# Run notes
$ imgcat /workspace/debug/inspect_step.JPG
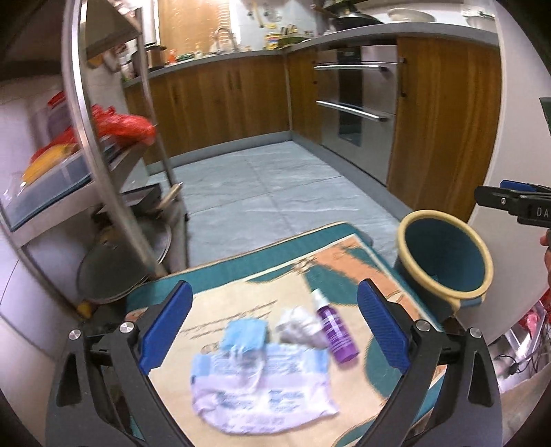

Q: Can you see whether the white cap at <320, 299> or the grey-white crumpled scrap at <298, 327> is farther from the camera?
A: white cap
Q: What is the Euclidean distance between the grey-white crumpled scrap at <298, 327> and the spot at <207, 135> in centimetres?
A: 154.5
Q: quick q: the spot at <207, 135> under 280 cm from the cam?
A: yes
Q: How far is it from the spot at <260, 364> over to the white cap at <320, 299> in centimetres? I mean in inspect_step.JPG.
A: 13.6
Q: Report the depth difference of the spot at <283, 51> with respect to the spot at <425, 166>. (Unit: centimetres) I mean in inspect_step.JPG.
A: 57.9
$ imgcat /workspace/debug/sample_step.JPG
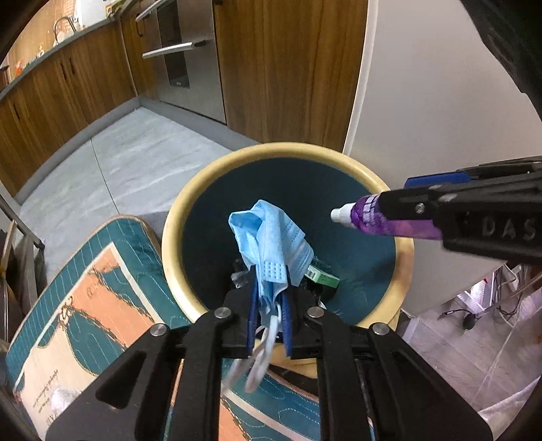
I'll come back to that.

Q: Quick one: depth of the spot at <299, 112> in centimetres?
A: 40.3
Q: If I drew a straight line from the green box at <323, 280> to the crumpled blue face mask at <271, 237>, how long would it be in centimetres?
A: 23.3
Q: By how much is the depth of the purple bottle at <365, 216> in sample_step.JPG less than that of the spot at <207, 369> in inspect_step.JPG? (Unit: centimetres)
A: 8.2
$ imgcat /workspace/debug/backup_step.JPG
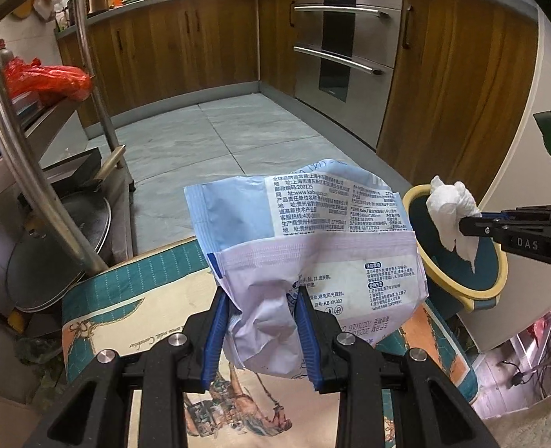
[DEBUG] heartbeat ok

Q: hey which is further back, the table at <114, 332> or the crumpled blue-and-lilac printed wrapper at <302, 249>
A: table
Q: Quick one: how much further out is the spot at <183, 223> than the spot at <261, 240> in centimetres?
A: 58.1
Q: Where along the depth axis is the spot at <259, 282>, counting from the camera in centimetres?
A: 10.6
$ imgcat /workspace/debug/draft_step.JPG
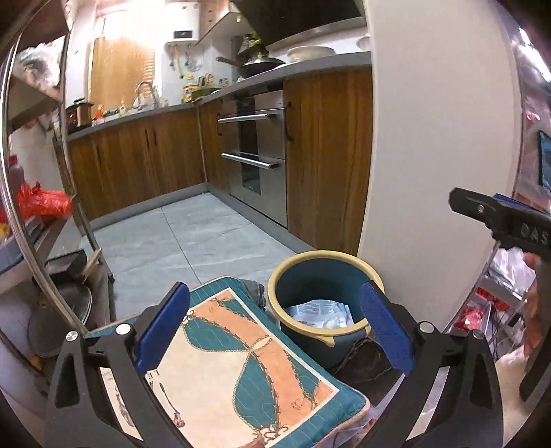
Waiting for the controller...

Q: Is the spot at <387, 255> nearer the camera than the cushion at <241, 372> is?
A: no
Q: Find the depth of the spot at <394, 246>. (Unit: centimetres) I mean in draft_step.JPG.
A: 42.7
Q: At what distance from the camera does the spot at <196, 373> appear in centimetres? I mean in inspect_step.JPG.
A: 22.8
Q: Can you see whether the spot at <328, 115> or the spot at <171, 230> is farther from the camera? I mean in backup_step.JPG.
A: spot at <328, 115>
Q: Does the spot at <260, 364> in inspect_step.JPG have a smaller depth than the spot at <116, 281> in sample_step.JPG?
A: no
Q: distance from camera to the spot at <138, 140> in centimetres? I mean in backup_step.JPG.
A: 108.3
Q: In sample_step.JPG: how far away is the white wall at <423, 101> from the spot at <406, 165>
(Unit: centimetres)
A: 8.7
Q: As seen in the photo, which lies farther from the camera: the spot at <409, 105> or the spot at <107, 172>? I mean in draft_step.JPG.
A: spot at <107, 172>
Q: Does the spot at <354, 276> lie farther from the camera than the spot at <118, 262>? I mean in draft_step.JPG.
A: no
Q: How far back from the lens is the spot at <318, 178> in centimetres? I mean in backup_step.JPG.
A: 12.9
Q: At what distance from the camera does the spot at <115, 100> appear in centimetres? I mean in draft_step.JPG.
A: 134.3
